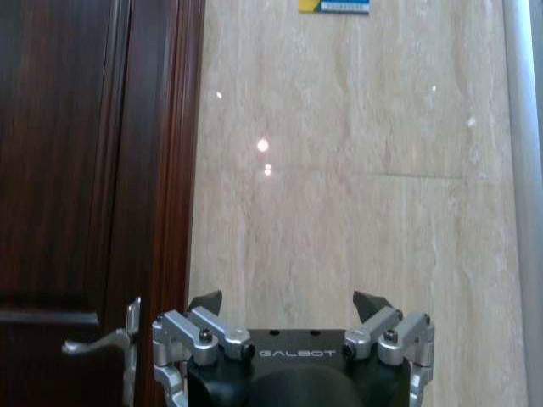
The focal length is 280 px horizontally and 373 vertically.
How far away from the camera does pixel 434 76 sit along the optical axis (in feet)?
1.84

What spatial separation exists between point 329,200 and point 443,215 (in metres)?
0.22

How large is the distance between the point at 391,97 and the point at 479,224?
0.826 feet

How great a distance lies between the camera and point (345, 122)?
554 millimetres

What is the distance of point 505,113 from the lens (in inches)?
21.64

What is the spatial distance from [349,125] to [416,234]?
20.4 centimetres

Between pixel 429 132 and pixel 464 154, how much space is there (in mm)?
75

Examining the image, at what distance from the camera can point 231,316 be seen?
489 millimetres

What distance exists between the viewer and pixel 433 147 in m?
0.54

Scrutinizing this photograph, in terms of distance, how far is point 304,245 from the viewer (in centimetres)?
53.6

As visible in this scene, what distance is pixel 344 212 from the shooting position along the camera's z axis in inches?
21.18

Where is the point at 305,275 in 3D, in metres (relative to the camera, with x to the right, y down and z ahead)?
(0.060, 0.098, 0.528)

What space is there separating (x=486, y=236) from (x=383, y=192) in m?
0.21

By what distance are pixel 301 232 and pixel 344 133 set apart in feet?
0.57

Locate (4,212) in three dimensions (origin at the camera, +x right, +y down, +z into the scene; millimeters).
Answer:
(-527, 7, 536)

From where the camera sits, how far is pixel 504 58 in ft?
1.84

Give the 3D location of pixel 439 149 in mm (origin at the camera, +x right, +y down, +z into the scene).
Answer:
(328, -87, 541)

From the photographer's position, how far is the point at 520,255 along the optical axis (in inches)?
20.48
